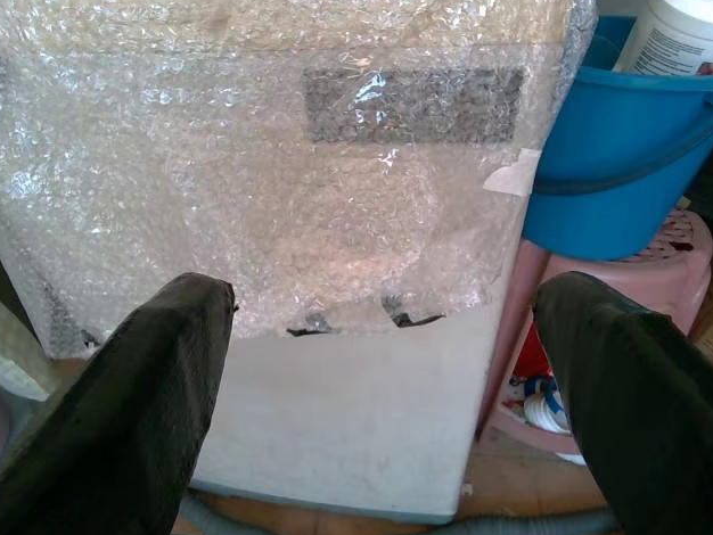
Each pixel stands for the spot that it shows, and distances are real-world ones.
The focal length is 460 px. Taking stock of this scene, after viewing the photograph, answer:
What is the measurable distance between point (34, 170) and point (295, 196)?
0.704 ft

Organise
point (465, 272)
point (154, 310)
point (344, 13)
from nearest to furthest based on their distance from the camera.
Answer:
point (154, 310), point (344, 13), point (465, 272)

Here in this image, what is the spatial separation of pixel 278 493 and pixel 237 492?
0.087 m

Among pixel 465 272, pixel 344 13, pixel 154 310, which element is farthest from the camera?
pixel 465 272

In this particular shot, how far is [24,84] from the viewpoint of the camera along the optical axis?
0.327 metres

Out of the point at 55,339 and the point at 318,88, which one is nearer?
the point at 318,88

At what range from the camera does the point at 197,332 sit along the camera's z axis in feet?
0.260

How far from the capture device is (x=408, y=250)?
1.074 ft

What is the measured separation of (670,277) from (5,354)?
81.3 centimetres

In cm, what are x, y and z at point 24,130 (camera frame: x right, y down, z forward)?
(-25.0, -10.3, 34.4)

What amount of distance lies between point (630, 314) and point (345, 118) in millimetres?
244

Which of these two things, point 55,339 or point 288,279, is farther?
point 55,339

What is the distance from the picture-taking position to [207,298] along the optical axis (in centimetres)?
8.7

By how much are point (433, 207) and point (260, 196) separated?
0.400 feet

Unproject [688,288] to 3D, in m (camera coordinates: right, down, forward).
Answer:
(0.458, 0.029, 0.634)

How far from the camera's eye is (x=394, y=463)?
2.162 feet

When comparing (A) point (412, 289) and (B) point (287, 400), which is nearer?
(A) point (412, 289)

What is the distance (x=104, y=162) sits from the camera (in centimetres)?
34.0

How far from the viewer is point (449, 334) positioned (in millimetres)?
428

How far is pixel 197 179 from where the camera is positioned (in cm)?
32.9

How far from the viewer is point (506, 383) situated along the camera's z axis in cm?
79.5

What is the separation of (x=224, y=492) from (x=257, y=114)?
786mm

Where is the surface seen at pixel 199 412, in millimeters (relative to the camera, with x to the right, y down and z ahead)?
(-29, 26, 84)
